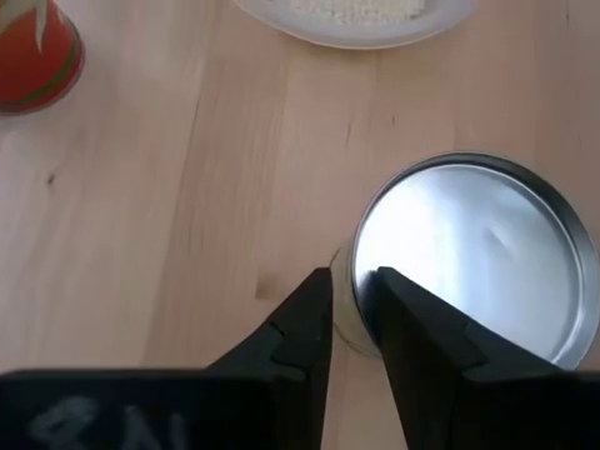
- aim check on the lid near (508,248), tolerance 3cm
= No.
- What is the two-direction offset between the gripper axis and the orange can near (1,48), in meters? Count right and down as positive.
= [-0.151, -0.067]
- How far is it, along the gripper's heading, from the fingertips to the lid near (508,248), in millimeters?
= 12
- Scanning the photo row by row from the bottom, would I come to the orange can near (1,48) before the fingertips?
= No.
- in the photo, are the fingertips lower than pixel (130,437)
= No.
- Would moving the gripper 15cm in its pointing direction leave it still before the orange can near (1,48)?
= No.
